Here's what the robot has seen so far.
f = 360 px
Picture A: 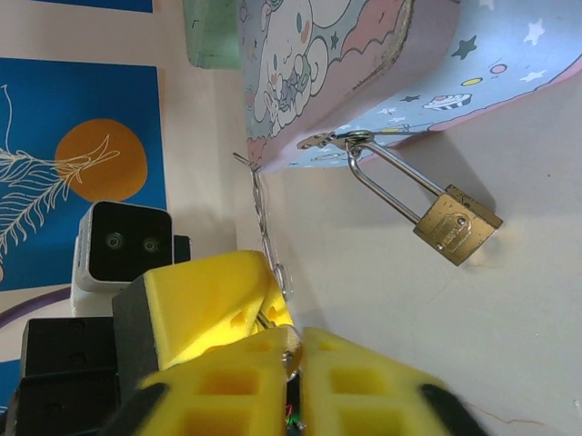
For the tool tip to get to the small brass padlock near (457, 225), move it 68 mm to the right, 3 mm up and 63 mm forward.
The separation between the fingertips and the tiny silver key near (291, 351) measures 15 mm.
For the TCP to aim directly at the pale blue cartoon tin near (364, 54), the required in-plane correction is 20 mm to the right and 68 mm up.
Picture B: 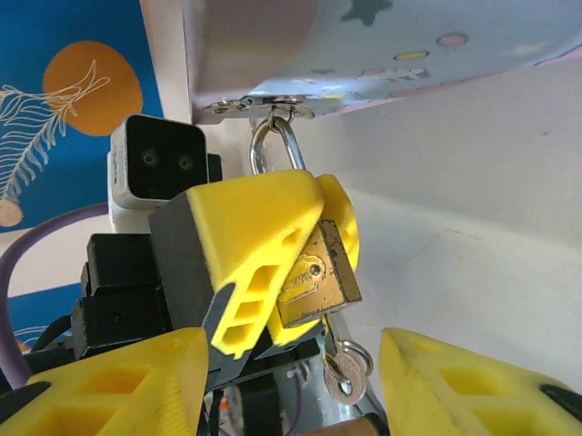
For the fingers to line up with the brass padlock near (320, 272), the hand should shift 7 mm to the right.
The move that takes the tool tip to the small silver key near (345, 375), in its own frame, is 14 mm to the right, 13 mm down and 2 mm forward.
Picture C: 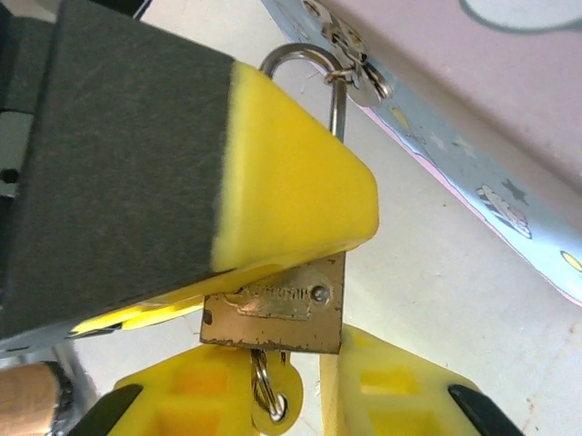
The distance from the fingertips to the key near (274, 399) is 15 mm.
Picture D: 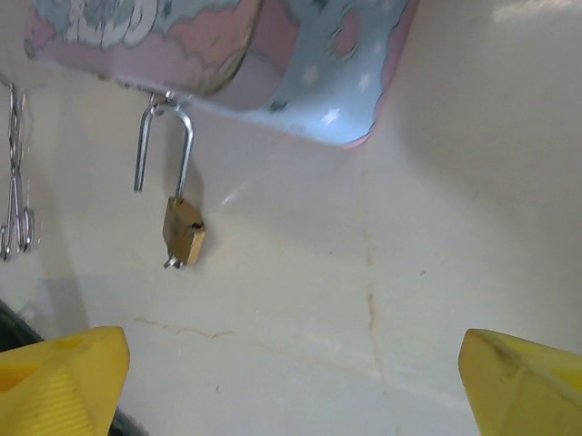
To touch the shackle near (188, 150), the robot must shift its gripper 55 mm to the left, 20 mm up and 113 mm forward.
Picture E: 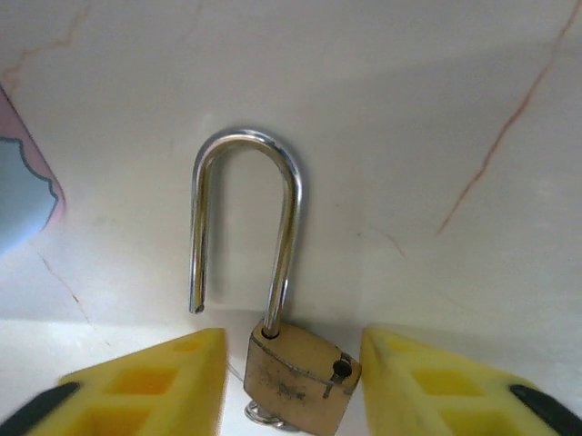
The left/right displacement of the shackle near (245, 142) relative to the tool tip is 10 mm to the left.
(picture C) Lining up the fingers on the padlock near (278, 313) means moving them 3 mm to the left and 21 mm up.
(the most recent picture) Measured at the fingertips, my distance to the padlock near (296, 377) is 8 mm.
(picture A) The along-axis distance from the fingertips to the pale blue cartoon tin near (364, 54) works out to 45 mm.
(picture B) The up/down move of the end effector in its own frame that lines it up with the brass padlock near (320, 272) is 12 mm up.
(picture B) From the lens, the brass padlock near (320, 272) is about 102 mm away.
